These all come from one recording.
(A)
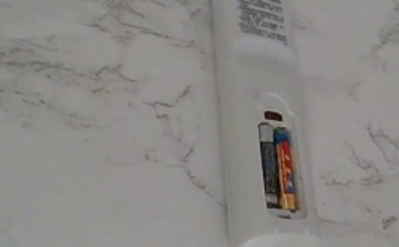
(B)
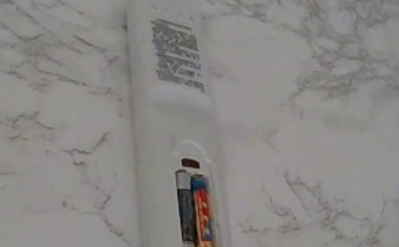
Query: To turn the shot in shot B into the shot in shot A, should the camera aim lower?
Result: yes
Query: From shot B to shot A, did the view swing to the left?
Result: yes
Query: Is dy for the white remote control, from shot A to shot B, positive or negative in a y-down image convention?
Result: positive
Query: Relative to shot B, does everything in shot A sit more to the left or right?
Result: right
